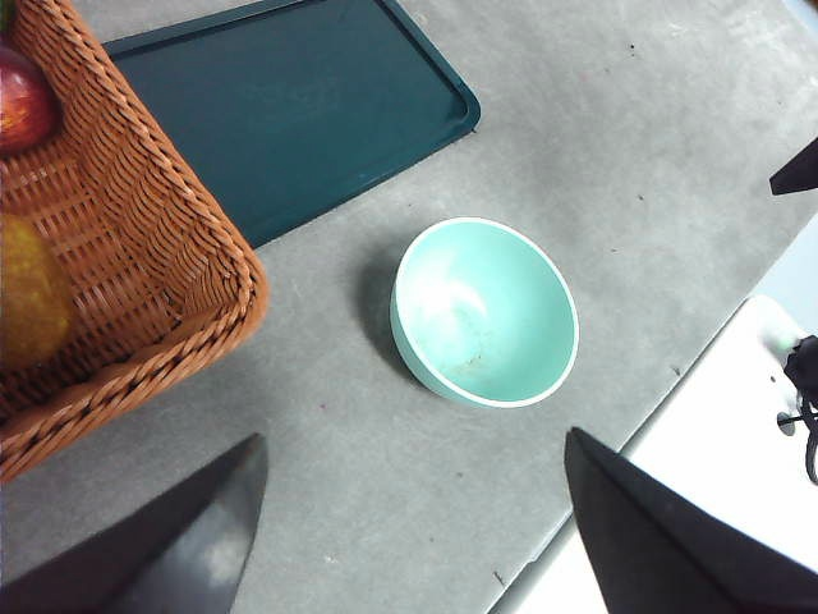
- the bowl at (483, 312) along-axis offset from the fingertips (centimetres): 27
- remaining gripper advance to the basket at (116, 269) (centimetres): 20
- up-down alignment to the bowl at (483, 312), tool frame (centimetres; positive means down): 7
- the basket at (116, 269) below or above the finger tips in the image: above
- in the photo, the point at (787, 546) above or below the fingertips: below
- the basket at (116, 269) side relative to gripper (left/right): left
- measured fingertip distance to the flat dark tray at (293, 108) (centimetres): 34
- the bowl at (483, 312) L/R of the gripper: right
